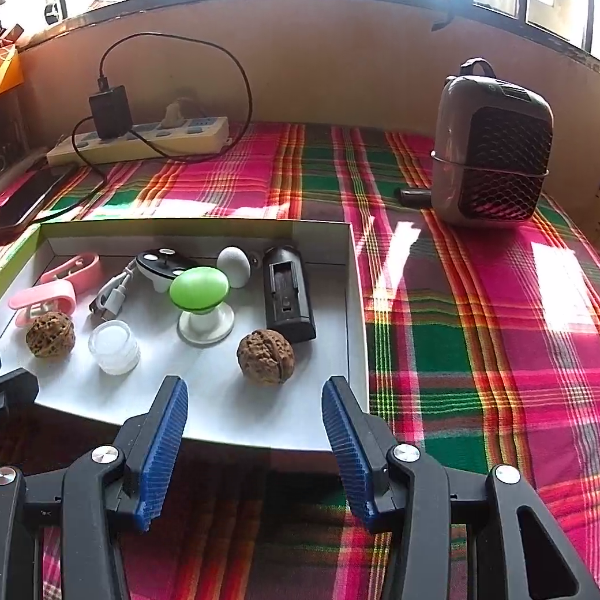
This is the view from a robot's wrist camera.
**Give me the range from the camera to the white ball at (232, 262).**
around 21.7 centimeters

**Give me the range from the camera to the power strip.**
around 38.4 centimeters

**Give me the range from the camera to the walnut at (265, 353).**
around 16.7 centimeters

